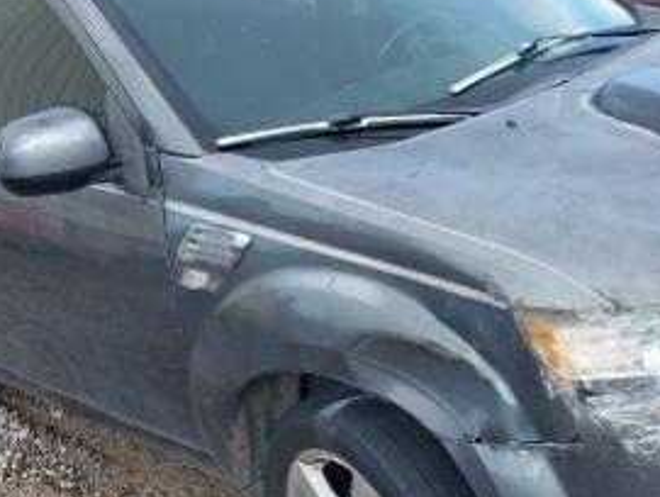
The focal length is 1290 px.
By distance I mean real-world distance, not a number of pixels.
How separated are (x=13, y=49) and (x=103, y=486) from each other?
1.47 m

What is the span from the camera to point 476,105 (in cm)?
311

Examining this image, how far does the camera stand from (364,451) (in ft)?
8.64

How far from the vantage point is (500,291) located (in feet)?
7.88

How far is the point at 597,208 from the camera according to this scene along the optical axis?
2.53 meters

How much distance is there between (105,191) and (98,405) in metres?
0.75

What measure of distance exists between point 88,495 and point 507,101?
201 centimetres

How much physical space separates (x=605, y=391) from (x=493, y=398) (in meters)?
0.21

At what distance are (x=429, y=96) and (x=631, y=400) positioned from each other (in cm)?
114

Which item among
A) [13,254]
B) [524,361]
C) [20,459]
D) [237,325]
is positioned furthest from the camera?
[20,459]

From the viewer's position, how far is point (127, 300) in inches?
130

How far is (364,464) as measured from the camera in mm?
2638

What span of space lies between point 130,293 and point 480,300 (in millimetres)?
1149

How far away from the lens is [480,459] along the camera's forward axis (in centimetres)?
245

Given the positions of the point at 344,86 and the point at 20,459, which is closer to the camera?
the point at 344,86

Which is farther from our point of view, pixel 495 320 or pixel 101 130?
pixel 101 130

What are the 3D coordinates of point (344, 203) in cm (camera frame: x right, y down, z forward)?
(3, -9, 271)

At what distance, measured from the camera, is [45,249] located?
3.52m

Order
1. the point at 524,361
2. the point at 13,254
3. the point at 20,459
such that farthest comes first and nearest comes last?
the point at 20,459 > the point at 13,254 > the point at 524,361

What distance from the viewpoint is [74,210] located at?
336cm

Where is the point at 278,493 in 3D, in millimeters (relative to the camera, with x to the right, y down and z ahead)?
(-117, 566, 2999)

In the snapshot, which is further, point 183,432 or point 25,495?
point 25,495

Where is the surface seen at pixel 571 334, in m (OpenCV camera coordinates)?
(0.44, 0.16, 2.35)
